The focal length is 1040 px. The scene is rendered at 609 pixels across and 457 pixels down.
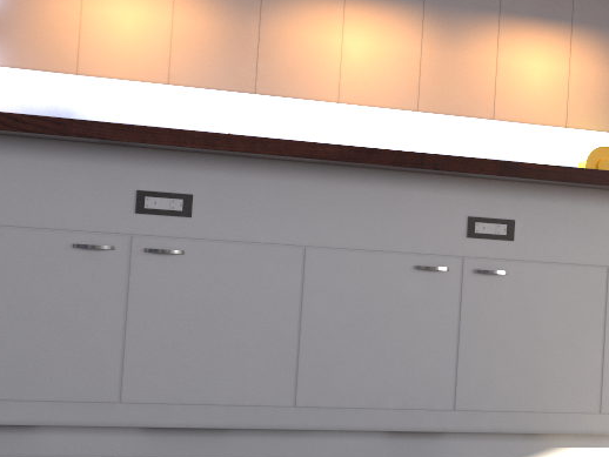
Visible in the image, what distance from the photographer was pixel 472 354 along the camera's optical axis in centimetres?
327

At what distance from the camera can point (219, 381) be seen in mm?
3064

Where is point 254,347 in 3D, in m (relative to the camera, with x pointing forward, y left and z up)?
(3.09, 0.15, -0.35)

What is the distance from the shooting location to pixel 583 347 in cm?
337

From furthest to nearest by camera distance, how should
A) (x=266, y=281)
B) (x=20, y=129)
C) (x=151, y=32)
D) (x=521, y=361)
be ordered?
1. (x=151, y=32)
2. (x=521, y=361)
3. (x=266, y=281)
4. (x=20, y=129)

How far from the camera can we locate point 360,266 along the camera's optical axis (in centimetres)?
318

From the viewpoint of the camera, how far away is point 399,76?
6052 millimetres

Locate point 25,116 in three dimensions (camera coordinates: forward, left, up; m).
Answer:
(2.82, 0.75, 0.30)

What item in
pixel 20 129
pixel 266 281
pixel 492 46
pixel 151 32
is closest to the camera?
pixel 20 129

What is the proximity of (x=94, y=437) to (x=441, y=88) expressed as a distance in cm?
369

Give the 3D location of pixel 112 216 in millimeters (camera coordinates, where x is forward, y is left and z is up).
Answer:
(2995, 549, 34)

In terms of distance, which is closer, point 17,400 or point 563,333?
point 17,400

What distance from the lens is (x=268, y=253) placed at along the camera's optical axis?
3110 mm

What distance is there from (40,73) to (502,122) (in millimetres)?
2701

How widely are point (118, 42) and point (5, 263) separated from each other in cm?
294

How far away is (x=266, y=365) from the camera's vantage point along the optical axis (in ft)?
10.2

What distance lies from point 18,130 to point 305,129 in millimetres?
3429

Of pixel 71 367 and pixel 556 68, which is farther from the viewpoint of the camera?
pixel 556 68

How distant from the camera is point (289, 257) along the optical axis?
313 centimetres

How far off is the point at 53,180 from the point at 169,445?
847mm

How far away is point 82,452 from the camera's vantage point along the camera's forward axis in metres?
3.02

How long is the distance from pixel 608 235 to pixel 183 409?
58.5 inches

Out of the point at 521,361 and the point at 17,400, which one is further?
the point at 521,361
